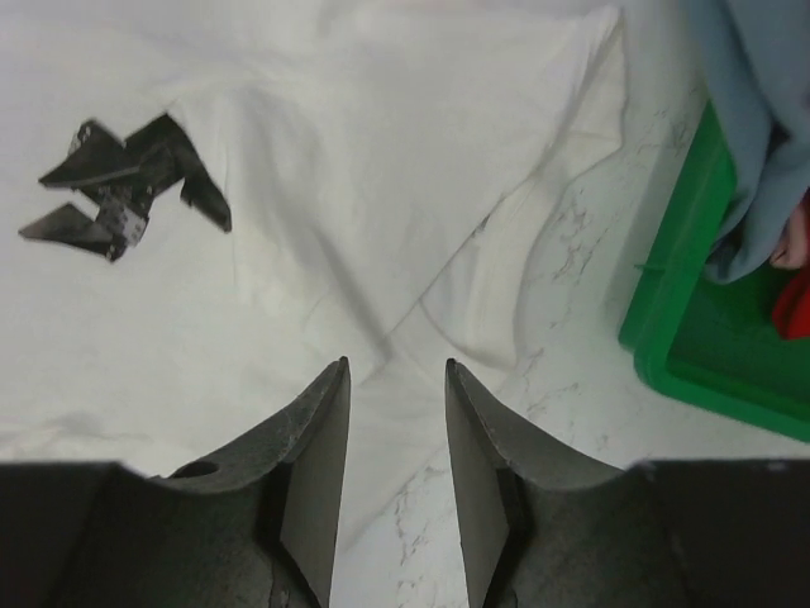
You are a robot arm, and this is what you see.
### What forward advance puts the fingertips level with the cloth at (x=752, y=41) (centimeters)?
14.4 centimeters

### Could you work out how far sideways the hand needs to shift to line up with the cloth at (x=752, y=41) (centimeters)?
15.5 centimeters to the right

